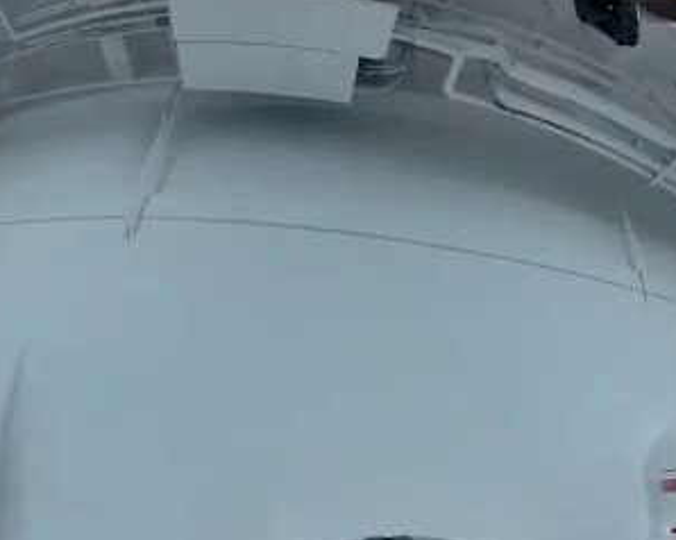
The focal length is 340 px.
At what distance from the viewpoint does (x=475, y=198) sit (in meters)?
1.747

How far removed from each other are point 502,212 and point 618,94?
114.1 centimetres

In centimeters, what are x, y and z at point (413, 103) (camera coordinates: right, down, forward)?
(46.6, -110.8, 222.7)

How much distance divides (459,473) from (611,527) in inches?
29.60

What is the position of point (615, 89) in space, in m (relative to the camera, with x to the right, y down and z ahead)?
(1.586, -1.207, 1.681)

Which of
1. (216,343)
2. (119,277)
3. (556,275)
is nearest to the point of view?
(216,343)

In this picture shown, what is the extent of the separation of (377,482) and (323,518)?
21.3 centimetres

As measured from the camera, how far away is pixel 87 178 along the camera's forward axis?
163.9 centimetres

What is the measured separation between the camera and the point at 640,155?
1551 mm

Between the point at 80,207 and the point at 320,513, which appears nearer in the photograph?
the point at 320,513

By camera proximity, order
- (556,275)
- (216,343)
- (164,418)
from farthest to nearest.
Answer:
(556,275) > (216,343) > (164,418)

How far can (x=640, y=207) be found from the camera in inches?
79.61

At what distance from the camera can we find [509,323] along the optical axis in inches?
52.46

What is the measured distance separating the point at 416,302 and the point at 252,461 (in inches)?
33.40

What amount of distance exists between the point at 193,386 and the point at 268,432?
307mm

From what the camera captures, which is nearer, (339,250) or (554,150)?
(339,250)

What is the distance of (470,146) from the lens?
6.636 feet

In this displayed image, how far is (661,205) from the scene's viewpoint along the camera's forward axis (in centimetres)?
211.9

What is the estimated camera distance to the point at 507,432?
106.4 centimetres

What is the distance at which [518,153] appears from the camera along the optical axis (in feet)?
6.786

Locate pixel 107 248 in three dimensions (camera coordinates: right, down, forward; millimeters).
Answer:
(-987, -136, 1401)

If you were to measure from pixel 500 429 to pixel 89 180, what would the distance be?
2209mm

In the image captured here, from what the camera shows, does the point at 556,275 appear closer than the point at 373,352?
No
